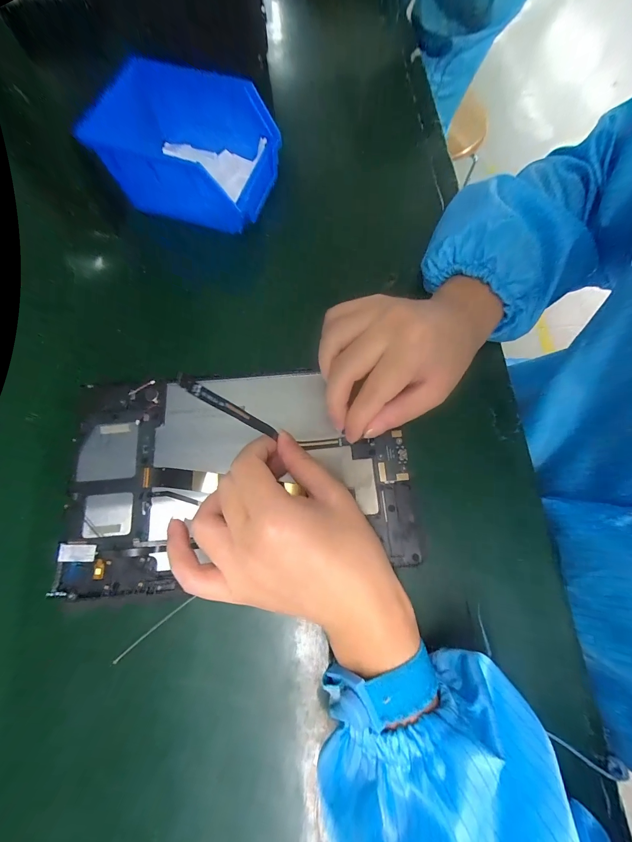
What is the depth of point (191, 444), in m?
0.226
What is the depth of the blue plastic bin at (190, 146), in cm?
29.9
